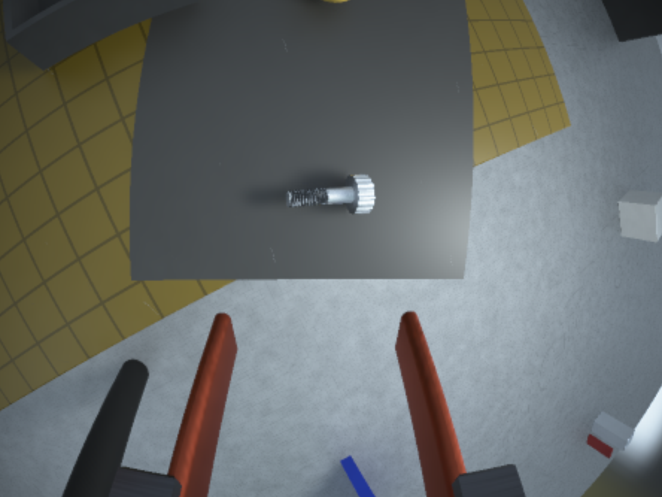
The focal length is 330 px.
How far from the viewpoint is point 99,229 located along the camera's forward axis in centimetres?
26.0

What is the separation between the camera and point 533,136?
419 mm

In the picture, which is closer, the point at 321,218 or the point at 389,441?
the point at 321,218

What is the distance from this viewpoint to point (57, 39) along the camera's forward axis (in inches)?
7.41

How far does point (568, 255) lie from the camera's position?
1.400 meters

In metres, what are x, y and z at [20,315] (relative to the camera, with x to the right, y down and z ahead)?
(-0.321, 0.060, 0.234)

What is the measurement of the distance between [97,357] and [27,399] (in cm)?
36.5

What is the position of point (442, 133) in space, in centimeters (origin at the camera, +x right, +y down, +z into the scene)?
(13.1, -13.6, 36.5)

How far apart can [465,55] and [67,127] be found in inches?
18.20

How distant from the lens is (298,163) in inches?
12.43

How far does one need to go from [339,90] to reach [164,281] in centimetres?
25.6

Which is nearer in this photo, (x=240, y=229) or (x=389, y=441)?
(x=240, y=229)

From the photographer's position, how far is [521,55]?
1.312ft

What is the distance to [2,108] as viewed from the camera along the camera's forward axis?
203 mm

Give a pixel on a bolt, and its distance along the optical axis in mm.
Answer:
(351, 194), 308 mm

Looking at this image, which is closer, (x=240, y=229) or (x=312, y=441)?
(x=240, y=229)

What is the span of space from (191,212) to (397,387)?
42.10 inches

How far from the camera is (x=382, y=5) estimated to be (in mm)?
322
